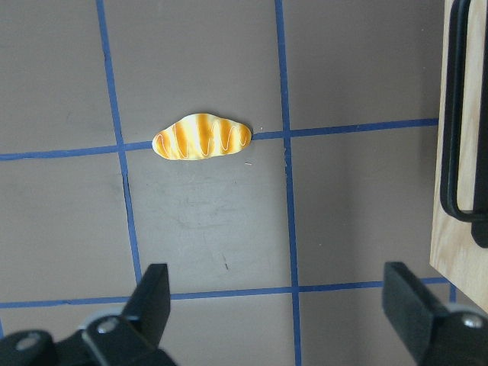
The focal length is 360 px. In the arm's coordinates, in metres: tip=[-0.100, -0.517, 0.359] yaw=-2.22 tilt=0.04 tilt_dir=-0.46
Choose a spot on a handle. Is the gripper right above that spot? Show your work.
Handle: at (457, 114)
Where the gripper would land: (266, 167)
Gap right in the picture ≈ 0.140 m
Gap up in the picture ≈ 0.067 m
Picture right, in the arm's axes = (cos(yaw), sin(yaw)) = (cos(-2.22), sin(-2.22)) = (-0.605, -0.797)
Picture up, in the arm's axes = (-sin(yaw), cos(yaw)) = (0.797, -0.605)
Move = gap right · picture right + gap up · picture up = 0.140 · (-0.605, -0.797) + 0.067 · (0.797, -0.605) = (-0.031, -0.152) m
Target = tip + move = (-0.100, -0.517) + (-0.031, -0.152) = (-0.131, -0.669) m
Length of the move = √((-0.031)² + (-0.152)²) = 0.155 m
Lined up (within 0.02 m)? 0.155 ≥ 0.02, so no
